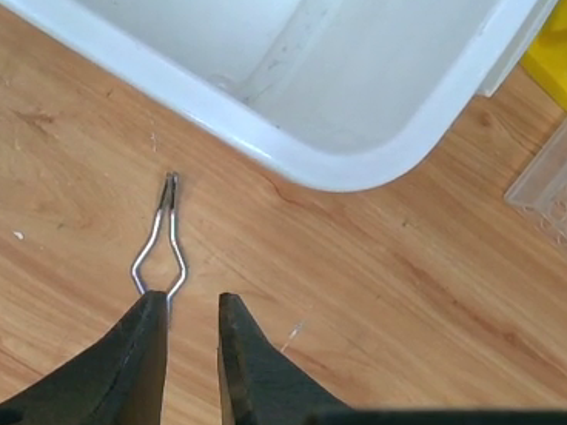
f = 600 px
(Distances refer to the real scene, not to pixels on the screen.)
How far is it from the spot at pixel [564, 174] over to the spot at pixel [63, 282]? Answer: It comes to 33.3 cm.
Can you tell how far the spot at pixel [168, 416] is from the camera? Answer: Somewhere near 39.3 cm.
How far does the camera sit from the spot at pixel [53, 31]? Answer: 18.1 cm from the camera.
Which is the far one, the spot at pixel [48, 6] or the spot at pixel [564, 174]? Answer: I think the spot at pixel [564, 174].
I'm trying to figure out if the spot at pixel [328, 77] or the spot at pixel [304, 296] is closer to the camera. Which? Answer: Looks like the spot at pixel [328, 77].
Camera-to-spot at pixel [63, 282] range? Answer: About 36.3 cm.
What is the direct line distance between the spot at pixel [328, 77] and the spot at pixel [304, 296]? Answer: Looks like 14.8 cm.
